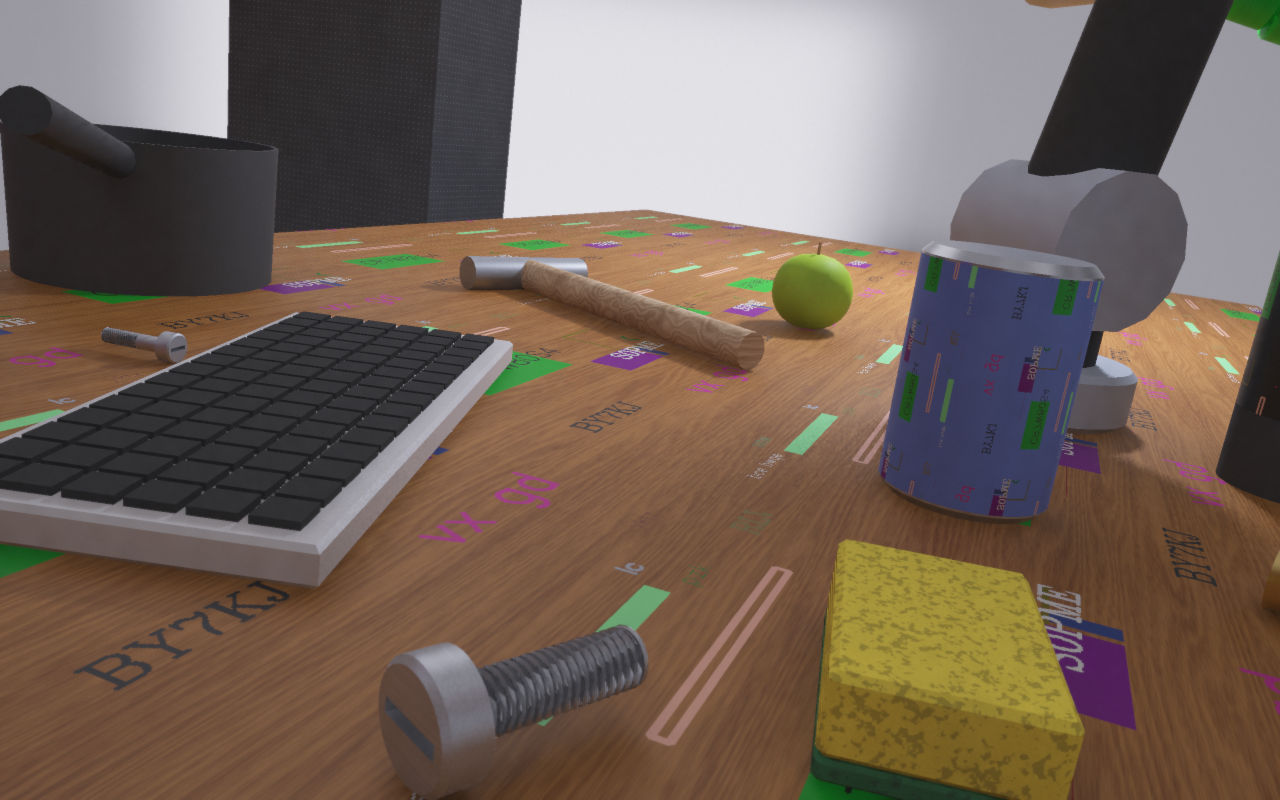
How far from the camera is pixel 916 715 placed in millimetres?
222

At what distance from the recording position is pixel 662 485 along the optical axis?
413 mm

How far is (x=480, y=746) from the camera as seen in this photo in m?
0.201

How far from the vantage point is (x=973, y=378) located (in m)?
0.401

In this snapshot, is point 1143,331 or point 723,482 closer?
point 723,482

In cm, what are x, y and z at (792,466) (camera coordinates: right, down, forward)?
(7.1, 3.1, 45.9)

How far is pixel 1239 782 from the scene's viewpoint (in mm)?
253

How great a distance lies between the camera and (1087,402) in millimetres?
579

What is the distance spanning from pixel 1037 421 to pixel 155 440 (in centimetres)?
33.5

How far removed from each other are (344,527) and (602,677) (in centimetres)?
11.3

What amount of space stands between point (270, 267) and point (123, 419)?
1.250ft

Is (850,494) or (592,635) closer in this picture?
(592,635)

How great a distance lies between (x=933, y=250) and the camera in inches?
16.35

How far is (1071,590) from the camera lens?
1.180 feet

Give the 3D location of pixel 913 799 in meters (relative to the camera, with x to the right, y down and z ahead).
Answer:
(0.063, 0.091, 0.227)

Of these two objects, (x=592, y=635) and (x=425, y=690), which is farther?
(x=592, y=635)

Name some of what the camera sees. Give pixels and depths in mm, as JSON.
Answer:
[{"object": "sponge", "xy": [939, 683], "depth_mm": 226}, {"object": "pot", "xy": [133, 205], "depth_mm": 615}]

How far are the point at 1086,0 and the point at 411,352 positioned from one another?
576mm
